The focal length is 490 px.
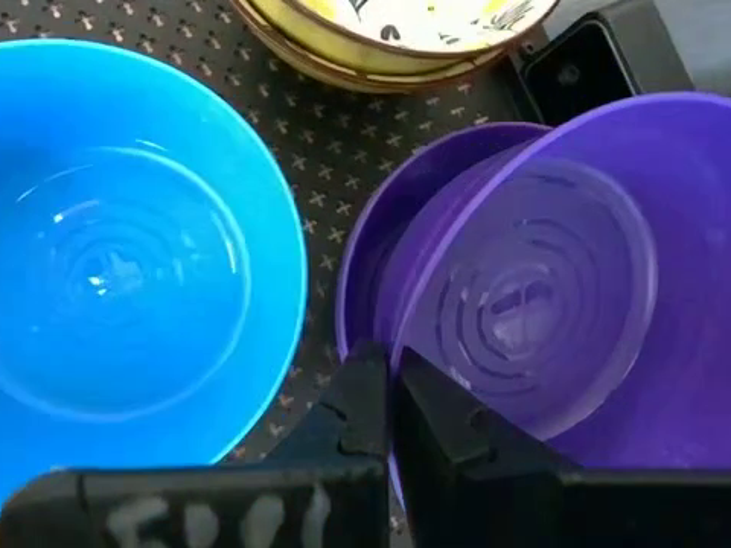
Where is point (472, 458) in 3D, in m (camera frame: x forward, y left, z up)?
(0.061, -0.013, -0.023)

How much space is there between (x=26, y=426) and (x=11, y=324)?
0.111ft

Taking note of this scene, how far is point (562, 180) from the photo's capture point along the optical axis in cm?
13.3

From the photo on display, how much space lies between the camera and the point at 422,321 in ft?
0.433

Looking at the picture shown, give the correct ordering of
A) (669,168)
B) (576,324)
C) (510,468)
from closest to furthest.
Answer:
(510,468), (669,168), (576,324)

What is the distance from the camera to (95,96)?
136 millimetres

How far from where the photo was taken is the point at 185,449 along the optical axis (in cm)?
13.2

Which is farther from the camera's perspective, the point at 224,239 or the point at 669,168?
the point at 224,239

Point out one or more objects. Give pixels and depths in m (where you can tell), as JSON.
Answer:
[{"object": "black mesh tray", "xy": [329, 145]}, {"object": "purple mini bowl", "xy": [571, 289], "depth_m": 0.145}]

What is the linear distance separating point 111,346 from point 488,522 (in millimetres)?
147

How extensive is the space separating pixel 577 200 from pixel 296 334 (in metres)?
0.085

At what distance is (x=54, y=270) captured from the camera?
6.25 inches

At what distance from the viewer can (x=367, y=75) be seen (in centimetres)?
14.6

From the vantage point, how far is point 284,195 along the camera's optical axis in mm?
134

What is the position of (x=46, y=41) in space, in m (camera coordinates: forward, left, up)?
(0.121, 0.080, 0.059)

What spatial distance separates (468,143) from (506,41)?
3.0 cm

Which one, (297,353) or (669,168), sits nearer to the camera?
(669,168)

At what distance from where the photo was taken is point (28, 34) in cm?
17.0
